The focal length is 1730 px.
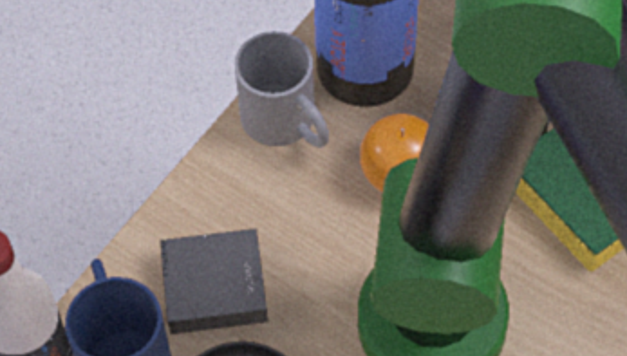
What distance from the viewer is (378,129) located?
1451 mm

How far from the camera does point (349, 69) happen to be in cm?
148.2

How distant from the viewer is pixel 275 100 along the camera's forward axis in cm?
144.7

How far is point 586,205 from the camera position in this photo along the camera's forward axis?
1.435 m

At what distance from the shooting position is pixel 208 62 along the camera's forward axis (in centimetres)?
247.3

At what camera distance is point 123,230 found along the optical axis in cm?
147.6

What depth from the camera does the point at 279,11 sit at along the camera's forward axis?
2.514 m

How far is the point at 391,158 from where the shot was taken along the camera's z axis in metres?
1.436
